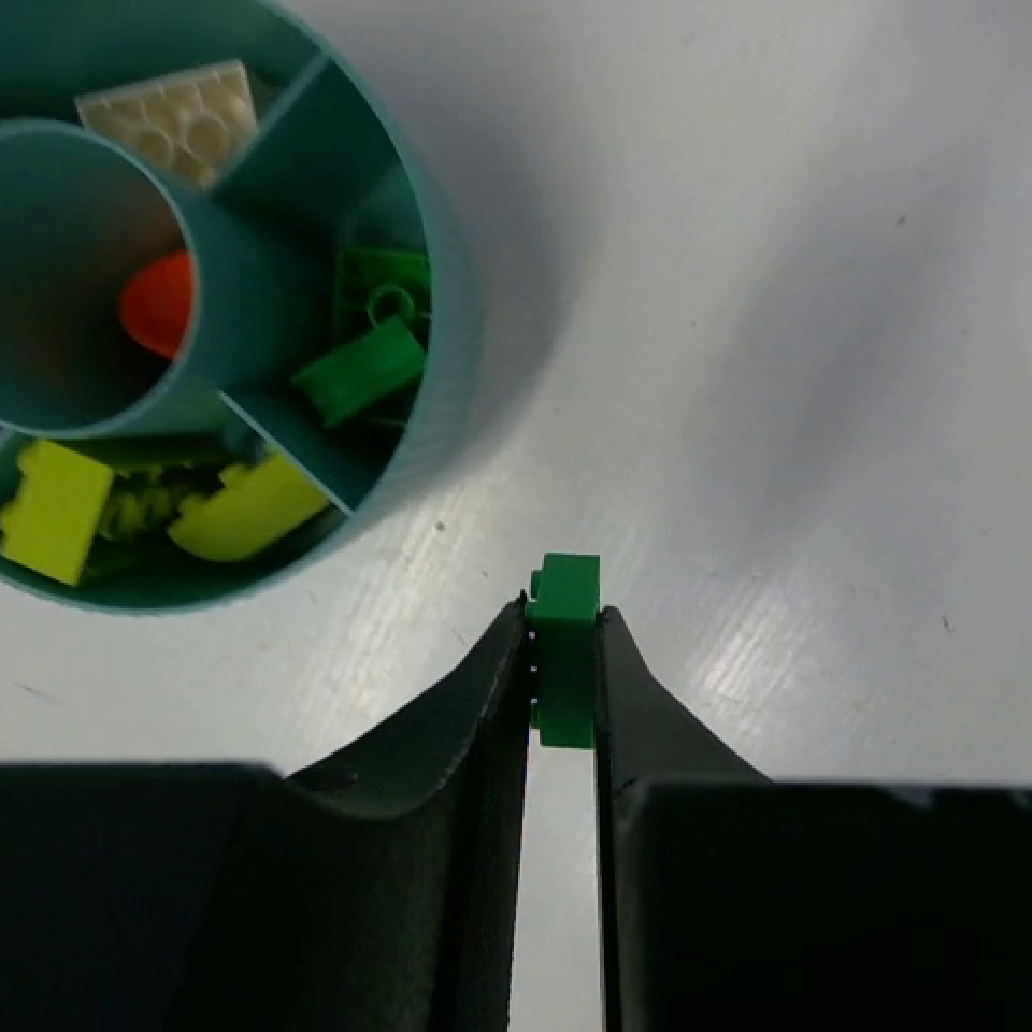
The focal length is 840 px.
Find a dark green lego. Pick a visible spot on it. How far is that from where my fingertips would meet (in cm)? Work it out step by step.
Where the fingertips would meet: pixel (563, 621), depth ≈ 14.9 cm
Dark green lego: pixel (566, 656), depth ≈ 14.0 cm
Ahead = object depth - fingertip depth = 14.0 - 14.9 = -0.9 cm
Right of the fingertips ≈ 0.1 cm
Down from the fingertips ≈ 0.5 cm
Distance = sqrt(ahead^2 + right^2 + down^2) = sqrt((-0.9)^2 + 0.1^2 + 0.5^2) = 1.0 cm
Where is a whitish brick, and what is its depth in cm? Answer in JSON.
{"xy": [177, 119], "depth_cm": 22.9}
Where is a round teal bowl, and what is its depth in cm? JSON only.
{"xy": [446, 323], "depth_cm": 19.9}
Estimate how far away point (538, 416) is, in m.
0.286
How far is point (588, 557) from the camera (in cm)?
14.7
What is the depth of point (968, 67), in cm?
26.7
